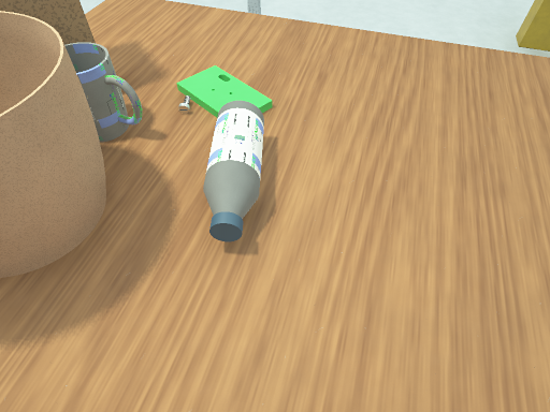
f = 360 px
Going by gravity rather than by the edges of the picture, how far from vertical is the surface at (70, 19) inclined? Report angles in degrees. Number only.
0
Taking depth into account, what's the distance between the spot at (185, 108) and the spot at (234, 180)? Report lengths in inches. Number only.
8
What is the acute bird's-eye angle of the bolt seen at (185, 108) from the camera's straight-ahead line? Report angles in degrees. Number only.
1
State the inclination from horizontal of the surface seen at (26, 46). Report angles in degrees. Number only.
89
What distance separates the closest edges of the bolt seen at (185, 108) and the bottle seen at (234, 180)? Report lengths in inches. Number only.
3
